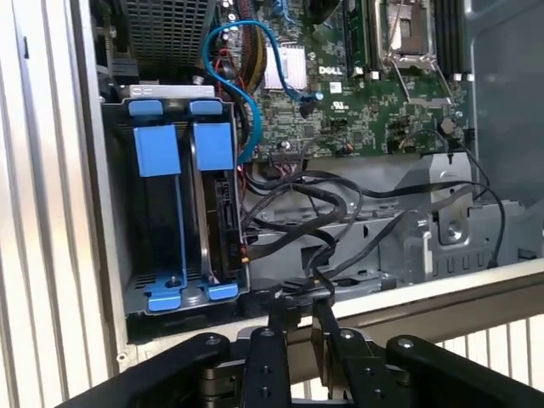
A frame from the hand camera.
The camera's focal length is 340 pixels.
What distance is the surface at (524, 84) from the camera at? Measure in m.
The camera is 0.359 m from the surface at (524, 84).
the depth at the surface at (21, 153)? Measure in m.
0.291 m.
Estimate the real-world distance between the surface at (358, 93) and the surface at (454, 366). Measure in m.
Looks like 0.327 m.
